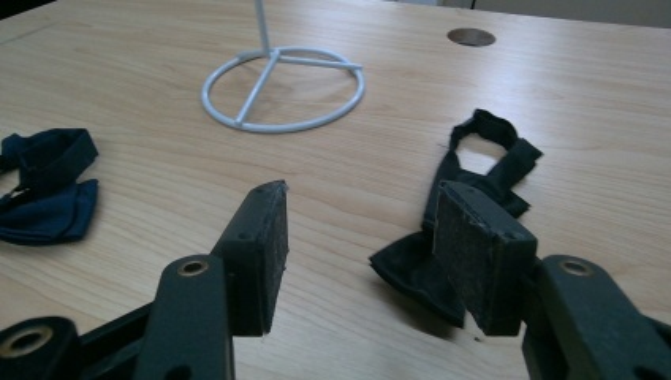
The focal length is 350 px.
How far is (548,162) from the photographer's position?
0.22 meters

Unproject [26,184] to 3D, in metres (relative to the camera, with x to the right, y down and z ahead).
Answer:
(-0.173, -0.003, 0.191)

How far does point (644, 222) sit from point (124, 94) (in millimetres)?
381

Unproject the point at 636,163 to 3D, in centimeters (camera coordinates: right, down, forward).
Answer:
(19.5, -1.7, 22.1)

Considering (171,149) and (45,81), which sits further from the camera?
(45,81)

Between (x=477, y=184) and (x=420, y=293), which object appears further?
(x=477, y=184)

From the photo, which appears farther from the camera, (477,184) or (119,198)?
(119,198)

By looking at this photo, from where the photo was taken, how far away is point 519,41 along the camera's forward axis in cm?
35.2

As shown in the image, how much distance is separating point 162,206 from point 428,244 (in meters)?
0.15

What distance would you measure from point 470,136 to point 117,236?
9.10 inches

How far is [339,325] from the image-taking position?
152 millimetres

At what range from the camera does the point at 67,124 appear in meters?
0.27

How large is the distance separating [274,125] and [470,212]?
190 mm

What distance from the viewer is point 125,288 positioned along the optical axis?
16.6 centimetres

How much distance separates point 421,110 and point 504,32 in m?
0.19

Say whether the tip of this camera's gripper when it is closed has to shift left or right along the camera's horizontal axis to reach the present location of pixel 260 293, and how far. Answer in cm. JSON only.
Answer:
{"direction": "left", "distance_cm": 2.4}

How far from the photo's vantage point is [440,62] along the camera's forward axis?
1.055ft

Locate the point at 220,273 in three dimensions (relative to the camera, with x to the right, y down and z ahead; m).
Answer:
(-0.022, 0.016, 0.065)

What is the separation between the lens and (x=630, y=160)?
22.3 centimetres

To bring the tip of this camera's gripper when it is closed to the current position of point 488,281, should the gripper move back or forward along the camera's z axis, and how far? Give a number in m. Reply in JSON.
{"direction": "back", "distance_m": 0.040}

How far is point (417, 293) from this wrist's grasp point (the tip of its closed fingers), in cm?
6.0

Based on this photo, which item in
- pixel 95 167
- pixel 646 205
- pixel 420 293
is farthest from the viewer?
pixel 95 167

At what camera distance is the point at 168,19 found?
1.361 ft

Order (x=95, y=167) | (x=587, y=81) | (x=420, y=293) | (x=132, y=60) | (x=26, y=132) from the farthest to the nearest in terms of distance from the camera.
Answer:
1. (x=132, y=60)
2. (x=587, y=81)
3. (x=26, y=132)
4. (x=95, y=167)
5. (x=420, y=293)

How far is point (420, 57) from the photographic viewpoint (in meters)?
0.33

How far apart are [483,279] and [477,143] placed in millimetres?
184

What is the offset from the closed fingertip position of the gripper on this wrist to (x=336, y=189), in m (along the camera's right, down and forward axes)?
(-0.008, -0.007, 0.098)
